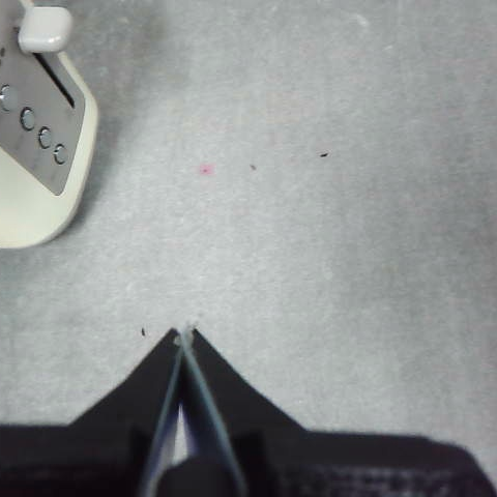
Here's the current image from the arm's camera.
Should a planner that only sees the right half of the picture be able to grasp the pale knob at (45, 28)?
no

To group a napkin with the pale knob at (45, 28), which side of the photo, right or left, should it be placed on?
left

